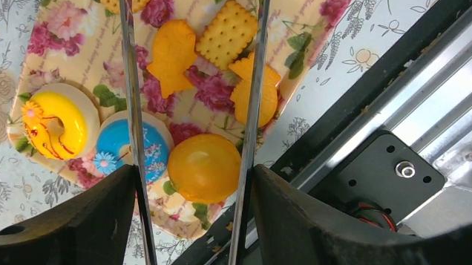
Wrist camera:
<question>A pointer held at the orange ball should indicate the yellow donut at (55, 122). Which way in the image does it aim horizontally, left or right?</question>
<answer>left</answer>
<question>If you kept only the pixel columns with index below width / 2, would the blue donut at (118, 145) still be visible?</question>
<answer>yes</answer>
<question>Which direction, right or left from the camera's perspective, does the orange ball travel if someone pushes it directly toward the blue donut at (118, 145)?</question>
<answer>left</answer>
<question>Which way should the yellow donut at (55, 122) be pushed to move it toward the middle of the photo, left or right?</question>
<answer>right</answer>
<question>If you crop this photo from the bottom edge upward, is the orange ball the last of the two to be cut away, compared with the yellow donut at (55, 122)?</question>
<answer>no</answer>
